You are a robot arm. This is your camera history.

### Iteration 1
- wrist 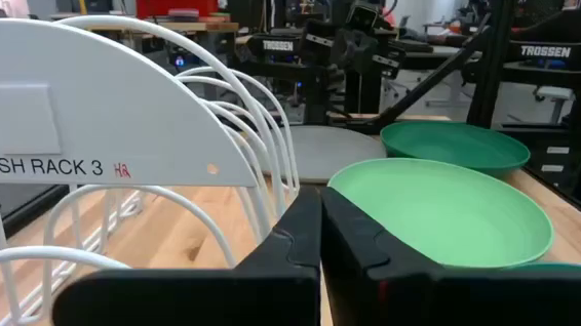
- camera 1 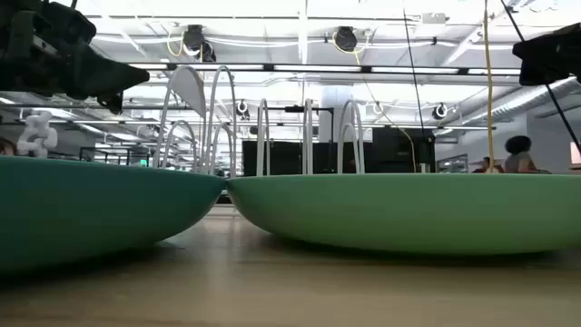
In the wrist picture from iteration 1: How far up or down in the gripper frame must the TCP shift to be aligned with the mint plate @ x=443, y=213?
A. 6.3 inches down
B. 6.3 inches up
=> A

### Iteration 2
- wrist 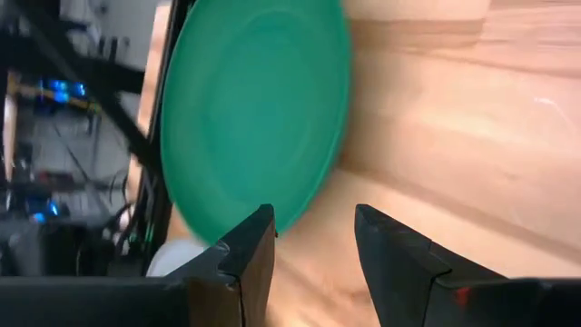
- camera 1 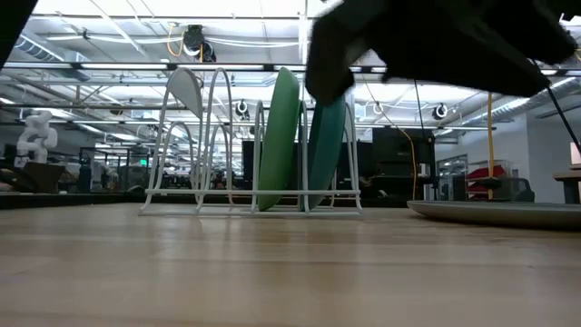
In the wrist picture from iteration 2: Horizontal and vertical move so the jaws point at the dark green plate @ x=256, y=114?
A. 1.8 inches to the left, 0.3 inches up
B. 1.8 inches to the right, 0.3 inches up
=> A
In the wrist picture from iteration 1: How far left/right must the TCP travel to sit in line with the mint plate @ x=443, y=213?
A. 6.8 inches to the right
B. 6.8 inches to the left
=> A
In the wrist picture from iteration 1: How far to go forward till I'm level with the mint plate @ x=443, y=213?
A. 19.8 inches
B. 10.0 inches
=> B
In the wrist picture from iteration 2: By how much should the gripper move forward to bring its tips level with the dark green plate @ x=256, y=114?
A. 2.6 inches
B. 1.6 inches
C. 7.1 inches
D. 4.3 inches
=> C
